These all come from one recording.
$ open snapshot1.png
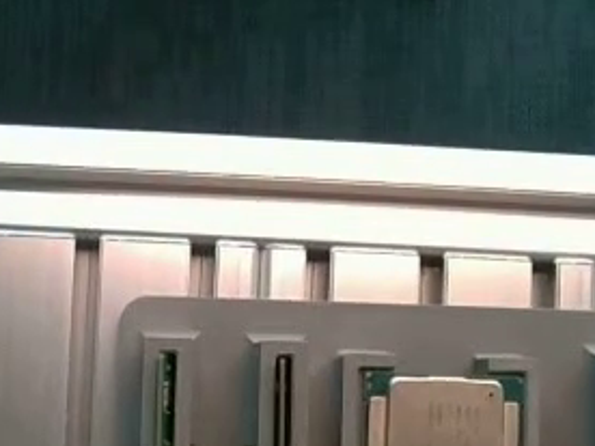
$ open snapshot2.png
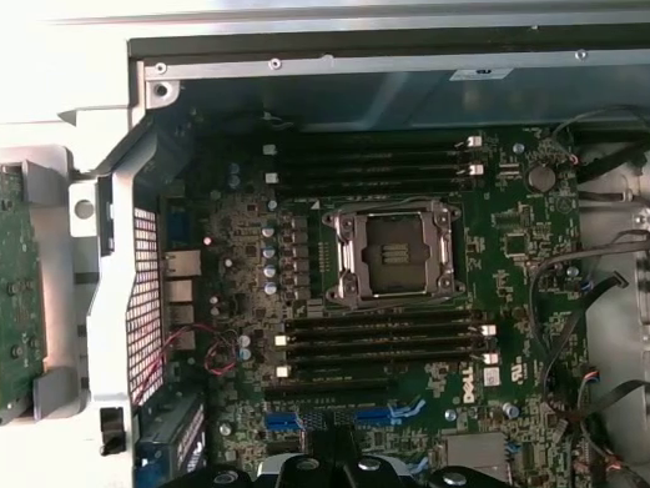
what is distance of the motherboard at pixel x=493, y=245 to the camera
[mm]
371
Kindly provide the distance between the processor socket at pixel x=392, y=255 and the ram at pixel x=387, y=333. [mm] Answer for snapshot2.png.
57
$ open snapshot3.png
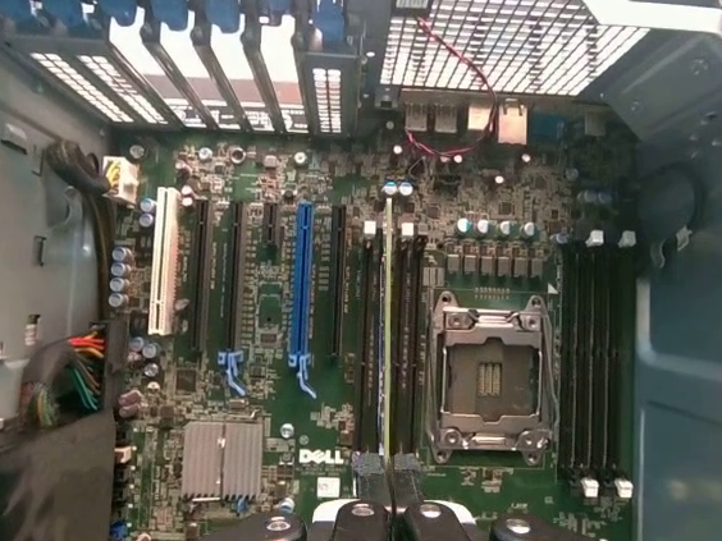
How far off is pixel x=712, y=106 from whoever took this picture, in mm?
224
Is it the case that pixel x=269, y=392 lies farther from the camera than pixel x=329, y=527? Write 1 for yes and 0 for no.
1
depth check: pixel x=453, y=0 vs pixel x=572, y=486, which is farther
pixel x=572, y=486
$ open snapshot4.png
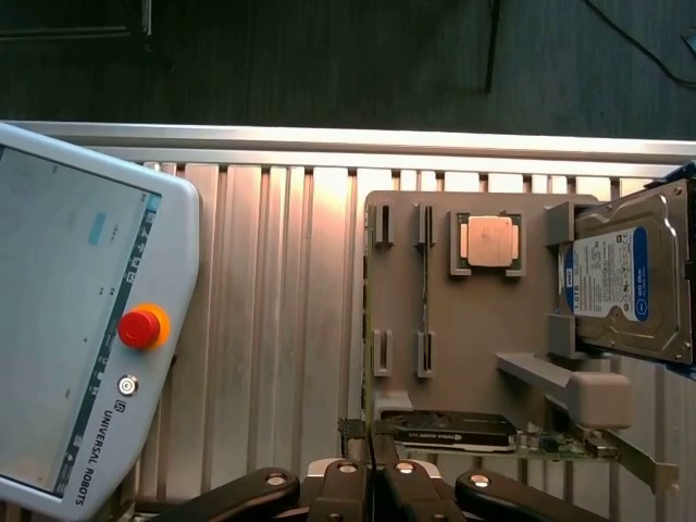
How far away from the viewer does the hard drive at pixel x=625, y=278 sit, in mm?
276
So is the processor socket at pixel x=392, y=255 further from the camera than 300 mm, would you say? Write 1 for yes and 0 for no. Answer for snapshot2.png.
1
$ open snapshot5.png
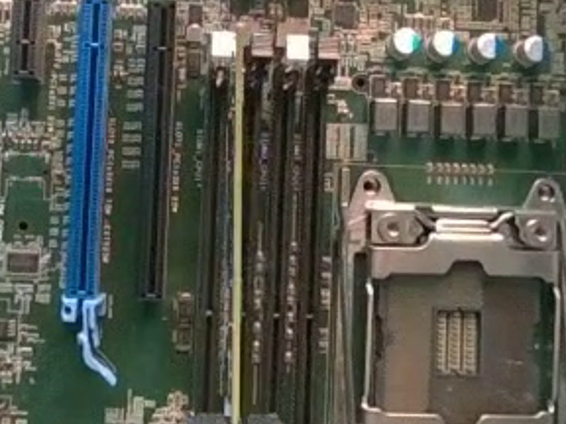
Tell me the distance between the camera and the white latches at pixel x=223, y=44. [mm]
221
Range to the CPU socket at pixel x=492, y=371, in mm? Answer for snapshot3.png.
306
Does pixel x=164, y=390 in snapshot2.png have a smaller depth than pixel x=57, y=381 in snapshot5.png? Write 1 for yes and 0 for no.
0
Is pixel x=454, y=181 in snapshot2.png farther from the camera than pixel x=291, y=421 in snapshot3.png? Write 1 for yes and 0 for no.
1
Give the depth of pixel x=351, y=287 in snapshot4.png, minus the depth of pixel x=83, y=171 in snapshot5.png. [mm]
159
